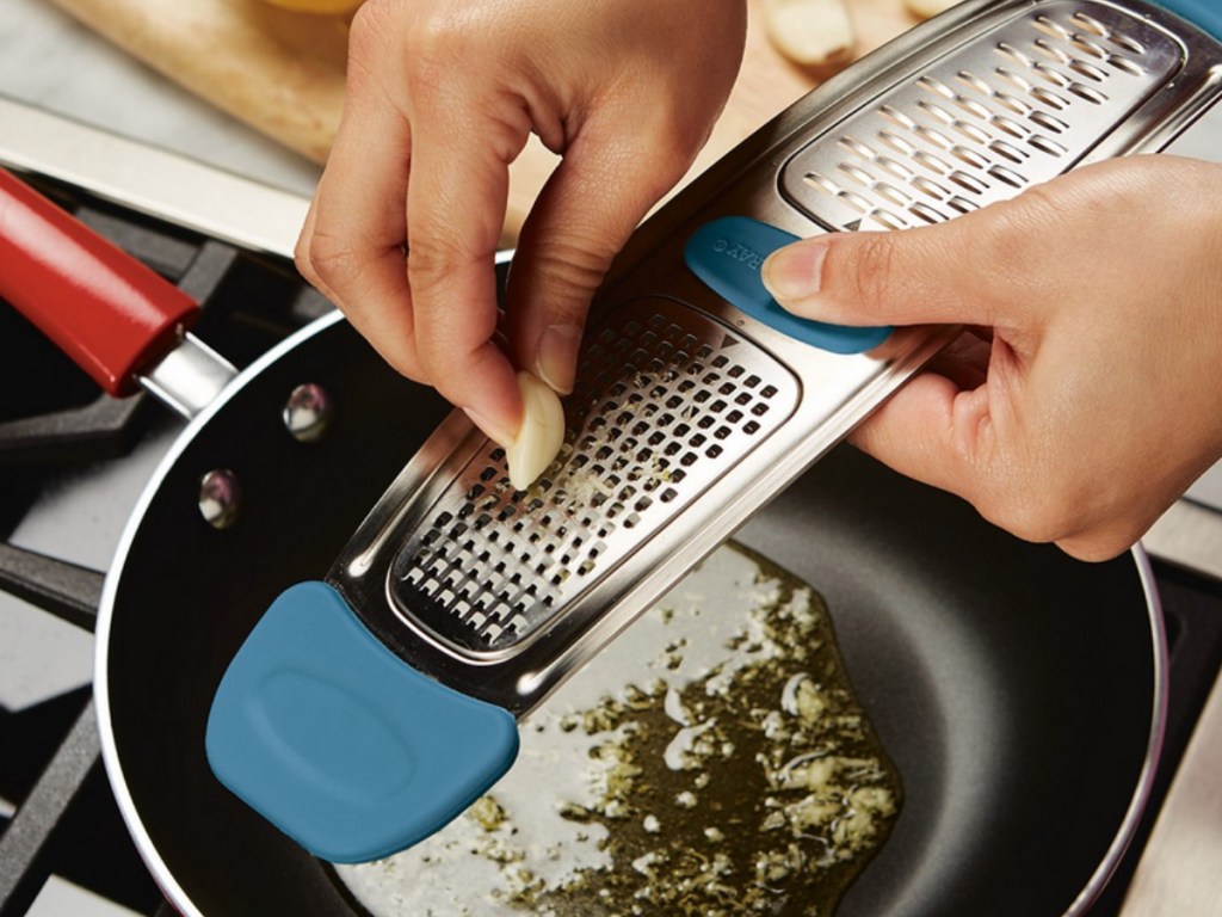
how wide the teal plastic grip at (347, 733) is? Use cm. 5.6 cm
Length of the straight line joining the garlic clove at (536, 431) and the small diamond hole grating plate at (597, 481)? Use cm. 1.6 cm
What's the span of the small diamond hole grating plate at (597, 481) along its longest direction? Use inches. 3.5 in
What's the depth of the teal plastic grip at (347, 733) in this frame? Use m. 0.397 m
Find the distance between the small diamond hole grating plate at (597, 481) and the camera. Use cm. 40.3 cm
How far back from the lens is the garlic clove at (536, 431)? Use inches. 15.7 in
